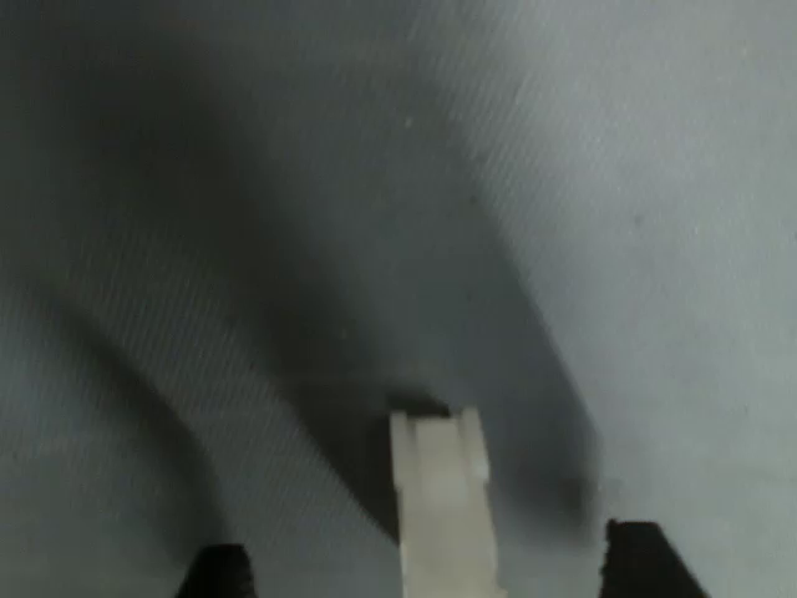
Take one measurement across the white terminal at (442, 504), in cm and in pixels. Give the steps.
Actual size: about 1.1 cm
Edge pixels: (398, 509), (487, 501)
Apparent size = sqrt((487 - 398)^2 + (509 - 501)^2) = 89 px
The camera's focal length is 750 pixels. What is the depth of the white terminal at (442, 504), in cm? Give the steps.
Distance = focal length * actual size / apparent size = 750 * 1.1 / 89 = 9.3 cm
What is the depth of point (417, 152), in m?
0.088
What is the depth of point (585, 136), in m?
0.088
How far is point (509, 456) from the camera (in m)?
0.108
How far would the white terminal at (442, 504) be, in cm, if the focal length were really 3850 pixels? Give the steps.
Distance = focal length * actual size / apparent size = 3850 * 1.1 / 89 = 47.6 cm
